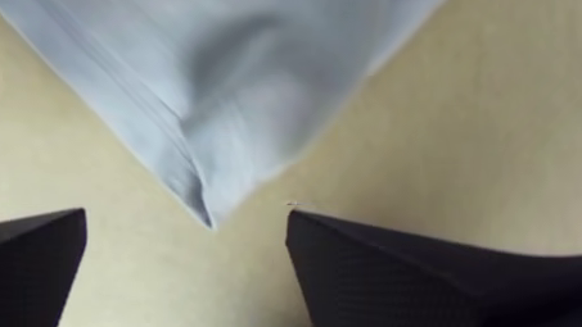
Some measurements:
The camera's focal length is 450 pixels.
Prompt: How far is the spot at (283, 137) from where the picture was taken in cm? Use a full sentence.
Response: The distance between the camera and the spot at (283, 137) comes out to 16.4 cm.

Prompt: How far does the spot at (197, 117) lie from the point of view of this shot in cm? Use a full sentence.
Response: Seen from the camera, the spot at (197, 117) lies at a depth of 15.3 cm.

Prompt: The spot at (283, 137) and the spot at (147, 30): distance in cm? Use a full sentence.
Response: A straight line from the spot at (283, 137) to the spot at (147, 30) would be 6.3 cm long.

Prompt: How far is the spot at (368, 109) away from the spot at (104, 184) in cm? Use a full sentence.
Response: distance from the spot at (368, 109) to the spot at (104, 184) is roughly 10.3 cm

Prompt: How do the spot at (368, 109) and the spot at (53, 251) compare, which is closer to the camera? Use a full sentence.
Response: Between the spot at (368, 109) and the spot at (53, 251), the one more in the foreground is the spot at (53, 251).

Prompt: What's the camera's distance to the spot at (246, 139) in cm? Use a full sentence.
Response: From the lens, the spot at (246, 139) is about 16.0 cm away.

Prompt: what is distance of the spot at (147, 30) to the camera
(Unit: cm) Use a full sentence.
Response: The scene depth at the spot at (147, 30) is 14.1 cm.

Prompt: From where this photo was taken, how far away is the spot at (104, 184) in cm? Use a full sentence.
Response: Measured from the camera, the spot at (104, 184) is 14.9 cm away.

